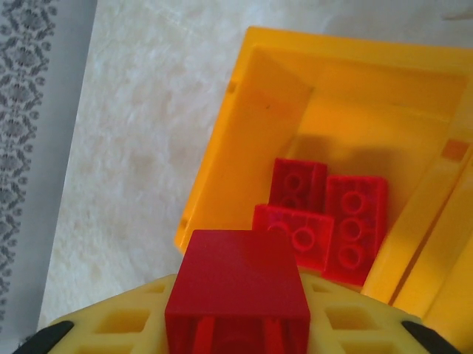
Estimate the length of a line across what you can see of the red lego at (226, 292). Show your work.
Actual size ≈ 3.1 cm
Opposite edges: (171, 292), (304, 292)
Apparent size = 304 - 171 = 133 px
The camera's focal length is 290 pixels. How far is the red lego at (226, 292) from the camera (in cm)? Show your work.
Depth = focal length * actual size / apparent size = 290 * 3.1 / 133 = 6.8 cm
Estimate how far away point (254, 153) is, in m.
0.194
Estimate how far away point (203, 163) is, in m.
0.179
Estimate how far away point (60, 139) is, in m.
0.537
